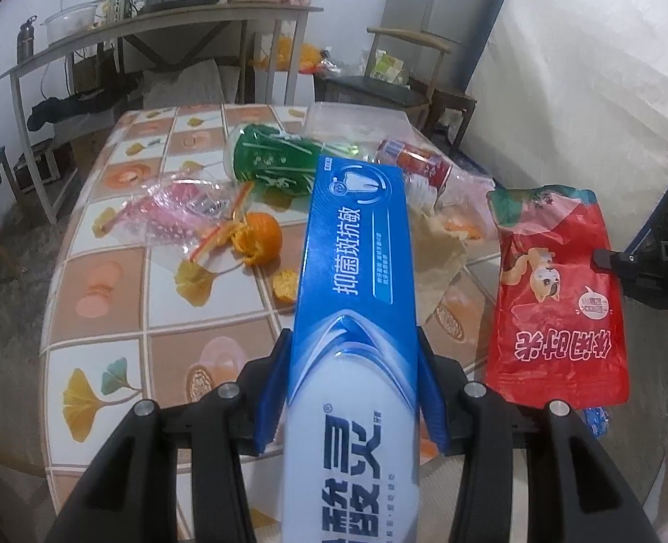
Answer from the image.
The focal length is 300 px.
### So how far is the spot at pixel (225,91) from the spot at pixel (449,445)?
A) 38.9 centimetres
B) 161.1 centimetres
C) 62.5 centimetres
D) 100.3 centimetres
B

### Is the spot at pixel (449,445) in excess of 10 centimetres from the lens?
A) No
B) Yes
A

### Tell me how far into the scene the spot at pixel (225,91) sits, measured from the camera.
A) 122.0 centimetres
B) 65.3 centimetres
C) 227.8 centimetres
A

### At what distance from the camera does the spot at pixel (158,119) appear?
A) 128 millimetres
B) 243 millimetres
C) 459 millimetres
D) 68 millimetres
C

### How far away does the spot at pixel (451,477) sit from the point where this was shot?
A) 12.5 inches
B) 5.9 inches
B

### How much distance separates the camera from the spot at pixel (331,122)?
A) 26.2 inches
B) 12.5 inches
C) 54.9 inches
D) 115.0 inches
B

